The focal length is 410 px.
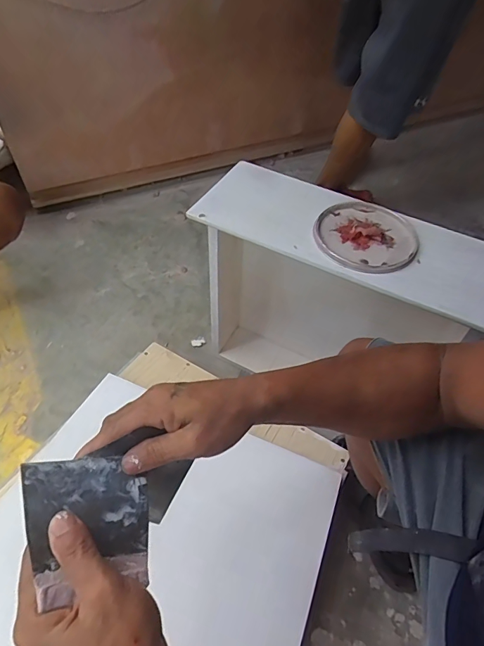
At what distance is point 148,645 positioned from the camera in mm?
266

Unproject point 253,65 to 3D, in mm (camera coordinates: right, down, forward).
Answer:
(35, -770, 1239)

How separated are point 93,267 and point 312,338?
657 mm

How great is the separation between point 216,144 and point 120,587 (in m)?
1.47

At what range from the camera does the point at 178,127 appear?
1342mm

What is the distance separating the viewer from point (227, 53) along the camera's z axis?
1.11 metres

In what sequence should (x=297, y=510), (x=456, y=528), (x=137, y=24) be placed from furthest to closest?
(x=137, y=24)
(x=297, y=510)
(x=456, y=528)

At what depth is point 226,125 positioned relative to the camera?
56.60 inches

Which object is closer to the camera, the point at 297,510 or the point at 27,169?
the point at 297,510

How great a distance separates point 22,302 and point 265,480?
0.81 metres

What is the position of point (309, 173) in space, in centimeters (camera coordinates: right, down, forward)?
(28.8, -63.5, 175.9)

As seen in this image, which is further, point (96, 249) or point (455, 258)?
point (96, 249)

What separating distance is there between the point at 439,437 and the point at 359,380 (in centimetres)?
13.0

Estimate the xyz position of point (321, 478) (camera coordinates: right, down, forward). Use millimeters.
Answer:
(135, 263, 701)

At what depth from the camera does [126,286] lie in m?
1.17

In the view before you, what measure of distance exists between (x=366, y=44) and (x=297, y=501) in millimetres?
996

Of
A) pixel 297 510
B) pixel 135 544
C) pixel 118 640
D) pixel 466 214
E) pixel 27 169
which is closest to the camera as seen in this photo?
pixel 118 640

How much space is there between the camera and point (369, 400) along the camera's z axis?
0.40m

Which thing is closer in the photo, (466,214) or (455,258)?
(455,258)

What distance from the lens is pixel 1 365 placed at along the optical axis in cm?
98.8

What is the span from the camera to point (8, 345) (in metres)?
1.02

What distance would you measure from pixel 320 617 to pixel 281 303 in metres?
0.60

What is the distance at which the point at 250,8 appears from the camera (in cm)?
103.3
